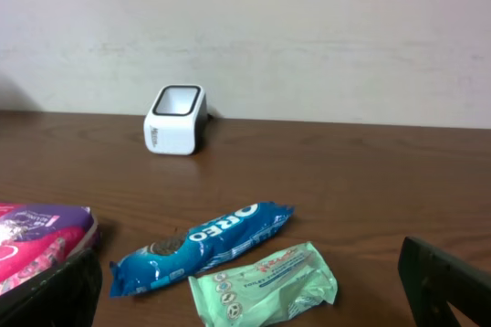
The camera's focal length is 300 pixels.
(1) Tell me whether the blue Oreo pack needs to go down or up in the image to reach the green packet.
Solution: Down
(2) Is the measured width of the blue Oreo pack below 0.07 metres?
Solution: Yes
